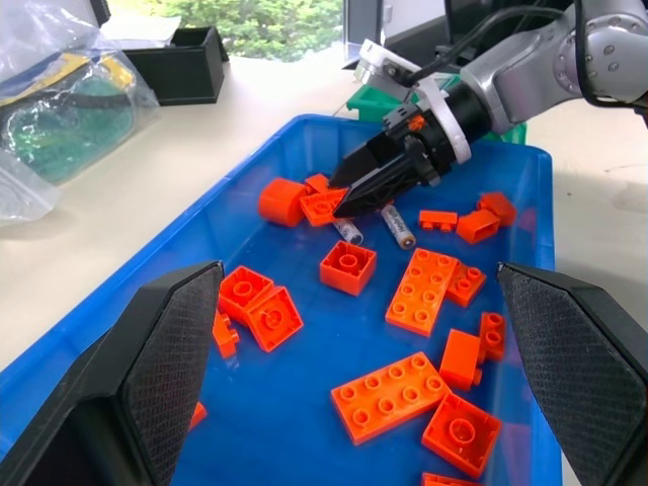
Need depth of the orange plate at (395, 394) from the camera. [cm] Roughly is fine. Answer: That's 21 cm.
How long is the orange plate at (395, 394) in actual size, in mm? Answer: Roughly 58 mm.
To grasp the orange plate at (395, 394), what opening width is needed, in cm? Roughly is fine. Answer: That'd be about 3 cm.
